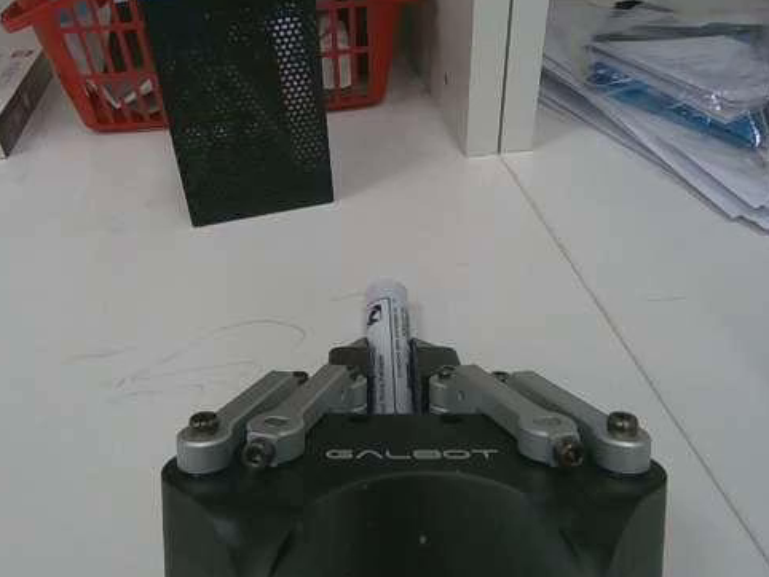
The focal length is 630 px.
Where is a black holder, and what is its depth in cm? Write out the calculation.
Location: (233, 40)
Edges: (164, 99), (319, 71)
Apparent size = sqrt((319 - 164)^2 + (99 - 71)^2) = 158 px
Actual size ≈ 6.8 cm
Distance from the camera = focal length * actual size / apparent size = 630 * 6.8 / 158 = 27.1 cm
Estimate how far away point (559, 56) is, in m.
0.392
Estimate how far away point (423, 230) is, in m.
0.292
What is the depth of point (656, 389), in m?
0.211
